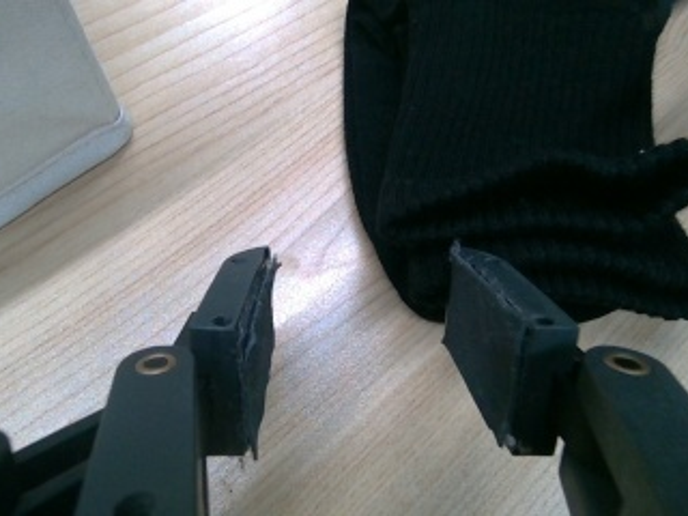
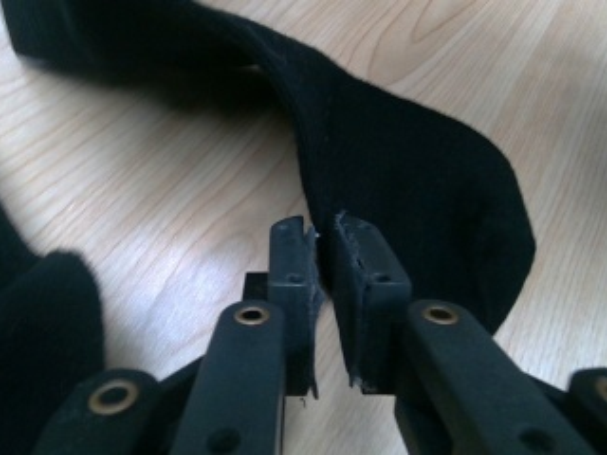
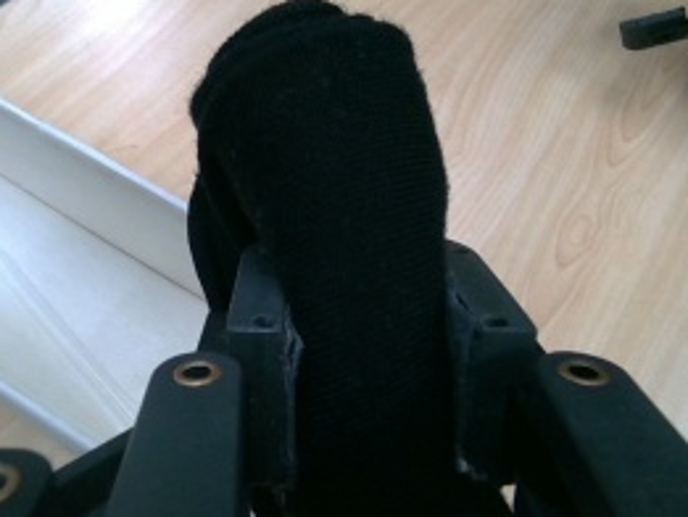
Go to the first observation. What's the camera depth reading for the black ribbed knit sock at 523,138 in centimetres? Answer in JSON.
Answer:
{"answer_cm": 12}
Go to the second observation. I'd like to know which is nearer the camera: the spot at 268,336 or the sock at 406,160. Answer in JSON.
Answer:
{"answer": "spot at 268,336"}
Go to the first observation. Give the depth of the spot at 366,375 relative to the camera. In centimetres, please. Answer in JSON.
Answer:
{"answer_cm": 12}
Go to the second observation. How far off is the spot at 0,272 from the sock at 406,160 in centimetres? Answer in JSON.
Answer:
{"answer_cm": 11}
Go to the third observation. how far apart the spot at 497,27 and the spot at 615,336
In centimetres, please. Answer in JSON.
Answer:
{"answer_cm": 27}
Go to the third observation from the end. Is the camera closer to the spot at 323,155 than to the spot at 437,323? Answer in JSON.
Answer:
{"answer": false}
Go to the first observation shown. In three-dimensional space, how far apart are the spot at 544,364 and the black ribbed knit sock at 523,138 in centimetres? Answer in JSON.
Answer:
{"answer_cm": 7}
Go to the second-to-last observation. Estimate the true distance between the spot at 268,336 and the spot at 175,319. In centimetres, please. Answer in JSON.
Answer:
{"answer_cm": 5}
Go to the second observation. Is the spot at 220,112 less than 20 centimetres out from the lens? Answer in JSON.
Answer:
{"answer": true}
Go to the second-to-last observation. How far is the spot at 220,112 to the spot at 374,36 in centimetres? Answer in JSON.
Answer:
{"answer_cm": 8}
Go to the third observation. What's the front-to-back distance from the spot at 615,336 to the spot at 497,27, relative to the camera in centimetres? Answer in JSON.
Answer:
{"answer_cm": 12}
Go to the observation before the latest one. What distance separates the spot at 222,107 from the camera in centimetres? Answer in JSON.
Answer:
{"answer_cm": 14}
